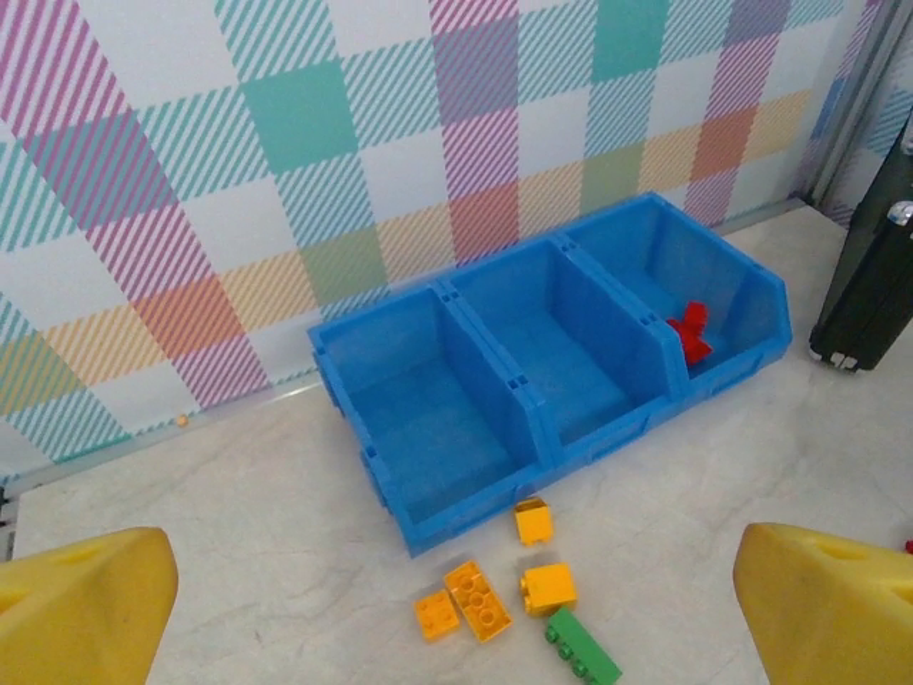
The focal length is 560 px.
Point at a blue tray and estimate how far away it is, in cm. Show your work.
Pixel: (430, 344)
Edge pixels: (512, 247), (611, 453)
Span in pixels = sqrt((611 - 512)**2 + (453 - 247)**2) = 229 px
True span ~ 24.9 cm
Distance = focal length * true span / span in pixels = 560 * 24.9 / 229 = 60.9 cm
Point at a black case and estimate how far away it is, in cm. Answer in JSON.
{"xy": [863, 286], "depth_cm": 54.6}
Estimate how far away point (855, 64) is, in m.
0.74
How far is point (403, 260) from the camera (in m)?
0.66
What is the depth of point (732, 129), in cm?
73.3
